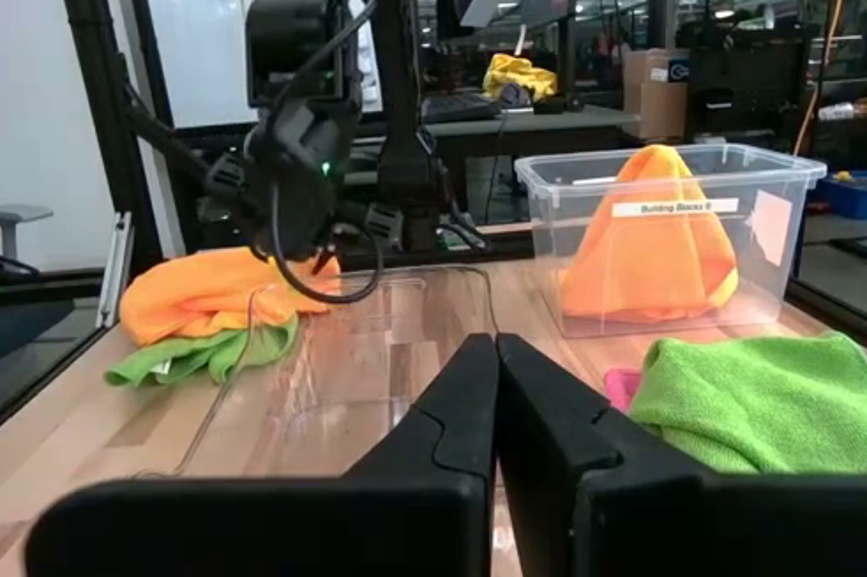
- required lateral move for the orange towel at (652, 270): Right.
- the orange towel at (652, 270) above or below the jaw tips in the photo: Above.
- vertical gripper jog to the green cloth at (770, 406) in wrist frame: Down: 15.2 cm.
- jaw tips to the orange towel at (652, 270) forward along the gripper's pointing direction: 38.1 cm.
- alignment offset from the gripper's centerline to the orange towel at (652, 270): Right: 17.5 cm and down: 13.3 cm.
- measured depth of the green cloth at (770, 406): 35.0 cm.
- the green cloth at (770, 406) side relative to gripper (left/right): Right.
